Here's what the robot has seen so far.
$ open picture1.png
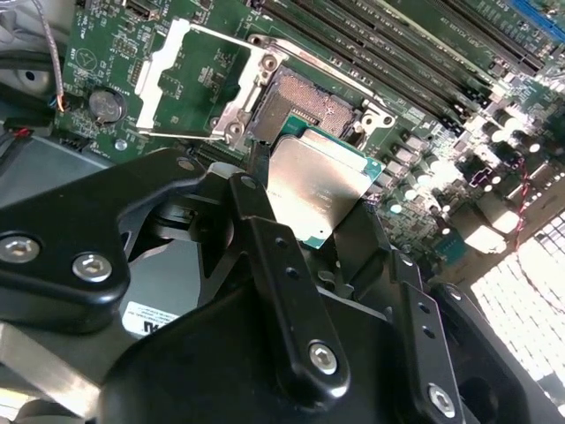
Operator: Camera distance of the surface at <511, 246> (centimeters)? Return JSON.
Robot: {"answer_cm": 23.7}
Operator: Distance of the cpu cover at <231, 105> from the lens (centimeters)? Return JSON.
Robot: {"answer_cm": 20.8}
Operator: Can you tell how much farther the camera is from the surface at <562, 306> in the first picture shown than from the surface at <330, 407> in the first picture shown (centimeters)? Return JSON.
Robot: {"answer_cm": 13.6}
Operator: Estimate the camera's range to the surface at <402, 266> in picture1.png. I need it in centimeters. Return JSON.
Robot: {"answer_cm": 11.6}
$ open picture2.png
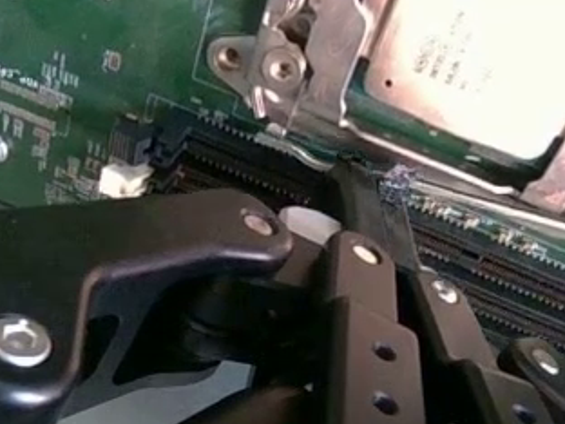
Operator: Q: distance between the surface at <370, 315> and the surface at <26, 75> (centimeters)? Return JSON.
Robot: {"answer_cm": 11.1}
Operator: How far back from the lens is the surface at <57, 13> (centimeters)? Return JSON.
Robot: {"answer_cm": 15.9}
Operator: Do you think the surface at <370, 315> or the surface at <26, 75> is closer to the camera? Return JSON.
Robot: {"answer": "surface at <370, 315>"}
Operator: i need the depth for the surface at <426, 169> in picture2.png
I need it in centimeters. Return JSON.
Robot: {"answer_cm": 15.1}
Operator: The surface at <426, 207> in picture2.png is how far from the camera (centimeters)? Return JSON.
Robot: {"answer_cm": 15.9}
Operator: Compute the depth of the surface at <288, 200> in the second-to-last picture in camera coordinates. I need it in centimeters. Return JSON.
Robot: {"answer_cm": 15.1}
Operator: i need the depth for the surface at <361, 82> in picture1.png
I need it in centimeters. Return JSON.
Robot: {"answer_cm": 20.8}
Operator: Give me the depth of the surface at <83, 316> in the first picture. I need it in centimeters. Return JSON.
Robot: {"answer_cm": 5.8}
